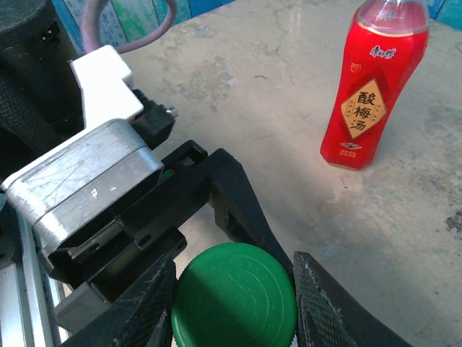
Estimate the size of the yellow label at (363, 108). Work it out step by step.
Actual span: about 4.4 cm
Edges: (346, 123), (381, 95)
Apparent span = sqrt((381 - 346)^2 + (123 - 95)^2) = 45 px
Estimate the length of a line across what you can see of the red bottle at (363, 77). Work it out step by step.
Actual span: about 5.3 cm
Edges: (342, 71), (401, 88)
Apparent span = sqrt((401 - 342)^2 + (88 - 71)^2) = 61 px
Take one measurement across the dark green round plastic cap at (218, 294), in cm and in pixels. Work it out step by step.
Actual span: about 3.6 cm
Edges: (175, 294), (294, 294)
Apparent span = 294 - 175 = 119 px
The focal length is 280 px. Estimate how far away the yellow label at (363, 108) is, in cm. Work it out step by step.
Depth = focal length * actual span / apparent span = 280 * 4.4 / 45 = 27.4 cm
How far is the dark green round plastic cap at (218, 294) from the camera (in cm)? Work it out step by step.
Depth = focal length * actual span / apparent span = 280 * 3.6 / 119 = 8.5 cm
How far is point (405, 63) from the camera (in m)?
0.220
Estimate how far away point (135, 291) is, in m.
0.068
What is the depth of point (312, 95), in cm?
43.0
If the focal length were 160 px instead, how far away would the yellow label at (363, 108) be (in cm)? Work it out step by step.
Depth = focal length * actual span / apparent span = 160 * 4.4 / 45 = 15.6 cm
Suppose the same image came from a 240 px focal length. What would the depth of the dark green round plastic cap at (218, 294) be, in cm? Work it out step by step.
Depth = focal length * actual span / apparent span = 240 * 3.6 / 119 = 7.3 cm
